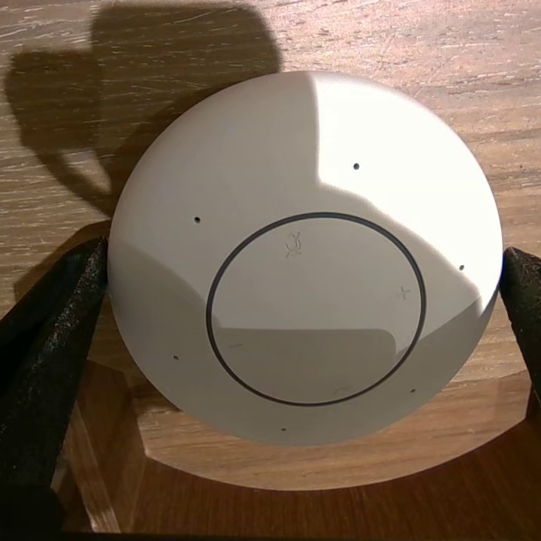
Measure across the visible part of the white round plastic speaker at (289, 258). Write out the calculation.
Real span ≈ 9.2 cm
Opposite edges: (108, 258), (500, 258)
Span in pixels = 500 − 108 = 392 px
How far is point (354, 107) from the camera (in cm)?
9.8
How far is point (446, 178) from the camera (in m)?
0.105
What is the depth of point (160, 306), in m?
0.113
